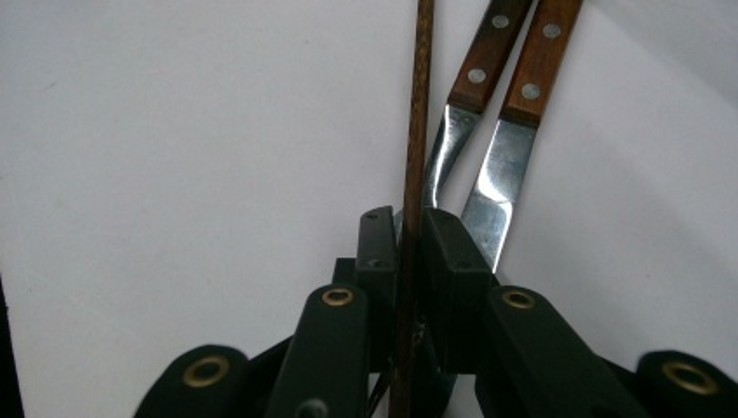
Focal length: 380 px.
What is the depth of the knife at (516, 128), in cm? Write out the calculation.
Real size ≈ 1.2 cm
Edge pixels: (499, 123), (535, 135)
Size in pixels = √((535 − 499)² + (135 − 123)²) = 38 px
Depth = focal length × real size / size in pixels = 380 × 1.2 / 38 = 12.0 cm
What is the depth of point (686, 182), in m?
0.116
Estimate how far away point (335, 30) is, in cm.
15.3
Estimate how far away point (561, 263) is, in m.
0.110
